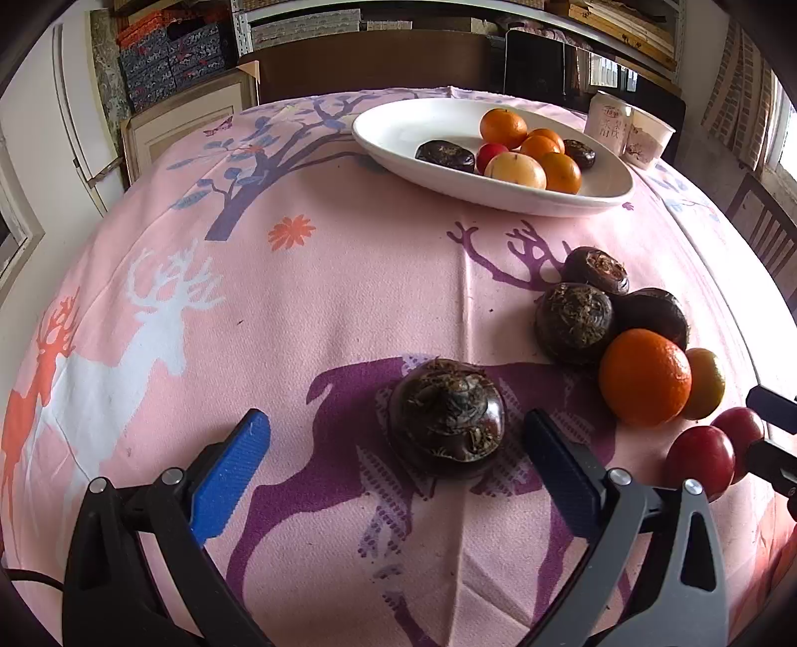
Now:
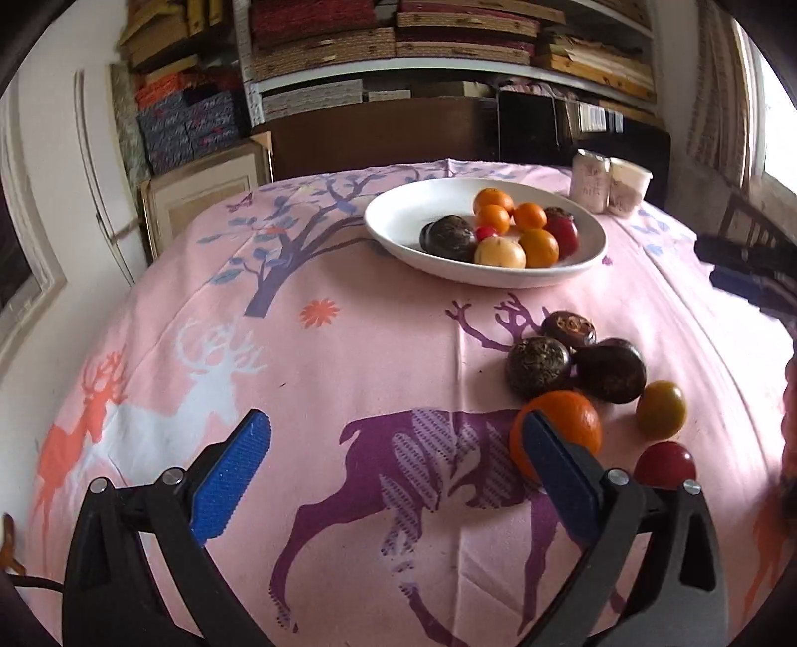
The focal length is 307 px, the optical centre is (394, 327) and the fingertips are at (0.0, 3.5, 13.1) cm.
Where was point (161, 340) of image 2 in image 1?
[113, 276]
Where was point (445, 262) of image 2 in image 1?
[449, 172]
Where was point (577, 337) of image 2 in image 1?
[610, 281]
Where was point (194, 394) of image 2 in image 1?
[140, 338]
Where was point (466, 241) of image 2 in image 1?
[474, 158]
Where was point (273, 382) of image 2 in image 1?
[229, 319]
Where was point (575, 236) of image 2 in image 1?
[595, 171]
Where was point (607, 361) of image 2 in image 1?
[651, 315]
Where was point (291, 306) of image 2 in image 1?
[259, 226]
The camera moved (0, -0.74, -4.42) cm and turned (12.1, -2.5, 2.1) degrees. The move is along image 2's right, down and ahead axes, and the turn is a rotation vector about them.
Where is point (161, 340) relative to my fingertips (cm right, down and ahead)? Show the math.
Same point in image 1: (113, 276)
Lens distortion: too large to triangulate
Depth: about 21.5 cm
Right of the camera: about -20.8 cm
Down from the camera: about 1.1 cm
Offset = (right, down, depth) - fingertips = (-20.8, 1.1, 21.5) - (0.0, 3.5, 13.1) = (-20.8, -2.4, 8.4) cm
Between the fingers? no
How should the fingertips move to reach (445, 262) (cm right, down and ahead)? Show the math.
Same point in image 1: (449, 172)
Lens distortion: too large to triangulate
Depth: about 21.1 cm
Right of the camera = (x - centre x) * depth / focal length = (445 - 394) * 21.1 / 307 = 3.5 cm
Down from the camera = (y - centre y) * depth / focal length = (262 - 327) * 21.1 / 307 = -4.5 cm
Offset = (right, down, depth) - fingertips = (3.5, -4.5, 21.1) - (0.0, 3.5, 13.1) = (3.5, -8.0, 8.0) cm
Between the fingers? no
